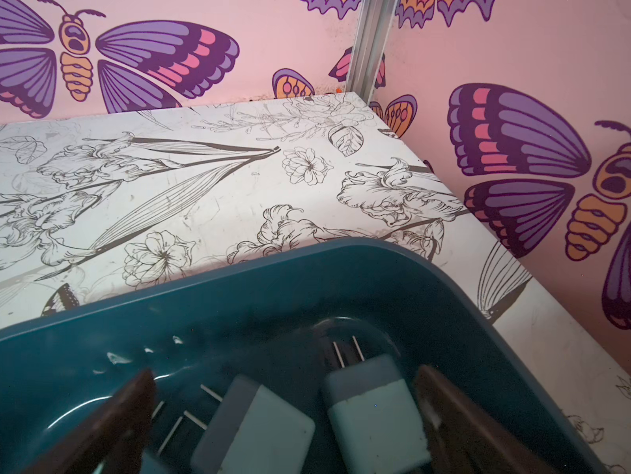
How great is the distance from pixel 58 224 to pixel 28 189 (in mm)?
66

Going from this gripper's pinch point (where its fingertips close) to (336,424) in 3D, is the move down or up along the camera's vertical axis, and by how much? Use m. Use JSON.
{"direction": "down", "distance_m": 0.041}

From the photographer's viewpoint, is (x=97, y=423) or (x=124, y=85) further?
(x=124, y=85)

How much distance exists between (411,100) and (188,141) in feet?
1.045

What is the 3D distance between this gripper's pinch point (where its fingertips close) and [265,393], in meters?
0.051

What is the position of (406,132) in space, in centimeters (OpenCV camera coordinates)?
(13.6, -15.0, 42.3)

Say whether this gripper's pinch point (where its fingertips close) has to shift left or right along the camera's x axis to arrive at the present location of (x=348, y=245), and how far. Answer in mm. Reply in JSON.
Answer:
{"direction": "right", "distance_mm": 28}

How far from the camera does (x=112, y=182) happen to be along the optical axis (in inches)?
9.99

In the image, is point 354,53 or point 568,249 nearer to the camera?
point 568,249

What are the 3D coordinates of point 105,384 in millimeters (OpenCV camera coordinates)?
(-117, 76, 136)

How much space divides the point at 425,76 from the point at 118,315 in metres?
0.419

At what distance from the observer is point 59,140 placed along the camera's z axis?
0.924 ft

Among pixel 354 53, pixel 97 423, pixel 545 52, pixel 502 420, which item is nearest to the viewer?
pixel 97 423

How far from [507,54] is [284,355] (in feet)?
1.076

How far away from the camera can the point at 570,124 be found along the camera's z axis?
244 mm

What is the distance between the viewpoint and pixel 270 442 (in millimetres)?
125

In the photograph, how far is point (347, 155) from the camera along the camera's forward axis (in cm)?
34.0

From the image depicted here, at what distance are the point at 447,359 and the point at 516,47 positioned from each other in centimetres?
27.8

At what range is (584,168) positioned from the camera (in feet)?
0.800

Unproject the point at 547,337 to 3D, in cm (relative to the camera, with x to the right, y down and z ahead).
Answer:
(17.0, 6.9, 21.9)

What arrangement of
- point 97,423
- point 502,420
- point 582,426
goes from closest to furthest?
1. point 97,423
2. point 502,420
3. point 582,426

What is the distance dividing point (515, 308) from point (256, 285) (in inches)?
8.28

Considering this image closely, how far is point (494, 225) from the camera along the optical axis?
322 mm

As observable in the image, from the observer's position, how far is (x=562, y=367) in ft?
0.675

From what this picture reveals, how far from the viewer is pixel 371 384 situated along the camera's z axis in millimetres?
149

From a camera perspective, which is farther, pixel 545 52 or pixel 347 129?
pixel 347 129

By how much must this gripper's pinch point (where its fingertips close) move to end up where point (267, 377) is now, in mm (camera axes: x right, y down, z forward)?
(-21, 32, 69)
